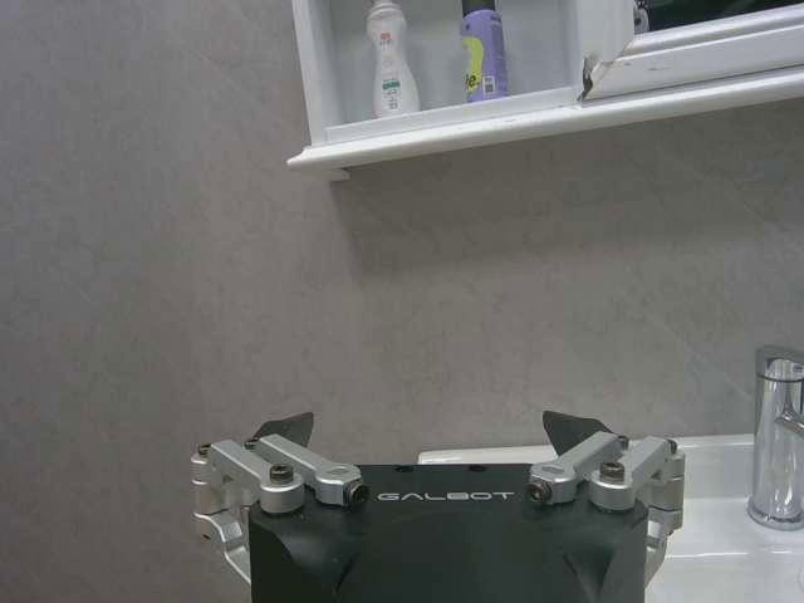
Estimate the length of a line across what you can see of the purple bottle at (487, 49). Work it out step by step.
Real span ≈ 3.8 cm
Edges: (468, 51), (504, 49)
Apparent span = √((504 - 468)² + (51 - 49)²) = 36 px
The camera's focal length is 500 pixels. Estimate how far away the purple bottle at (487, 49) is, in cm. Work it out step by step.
Depth = focal length · real span / apparent span = 500 · 3.8 / 36 = 52.8 cm
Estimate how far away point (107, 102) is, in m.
0.666
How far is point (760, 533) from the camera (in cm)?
51.4
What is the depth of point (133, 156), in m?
0.671
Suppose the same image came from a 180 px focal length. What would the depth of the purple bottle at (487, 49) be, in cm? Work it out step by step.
Depth = focal length · real span / apparent span = 180 · 3.8 / 36 = 19.0 cm
